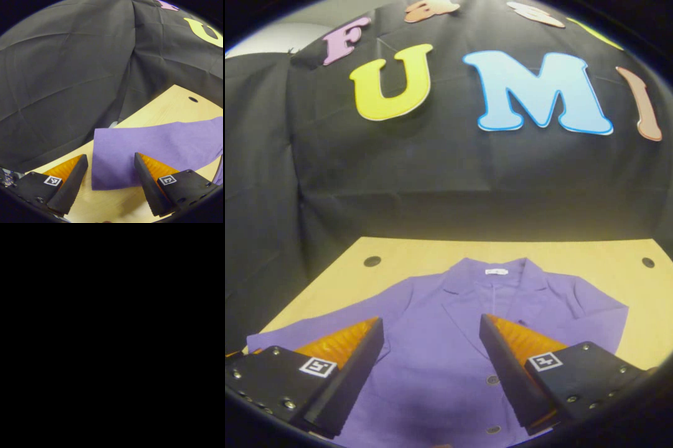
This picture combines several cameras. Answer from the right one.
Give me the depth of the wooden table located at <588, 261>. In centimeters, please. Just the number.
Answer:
43.5
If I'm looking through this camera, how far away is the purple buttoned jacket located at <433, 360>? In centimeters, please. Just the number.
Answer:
24.2
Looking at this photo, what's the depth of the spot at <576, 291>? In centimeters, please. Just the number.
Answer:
34.4
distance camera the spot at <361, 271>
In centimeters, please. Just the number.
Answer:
50.1
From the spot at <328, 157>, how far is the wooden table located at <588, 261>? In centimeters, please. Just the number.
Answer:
92.8
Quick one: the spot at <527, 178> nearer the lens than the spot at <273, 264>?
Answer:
Yes
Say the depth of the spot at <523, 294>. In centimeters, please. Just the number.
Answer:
37.7
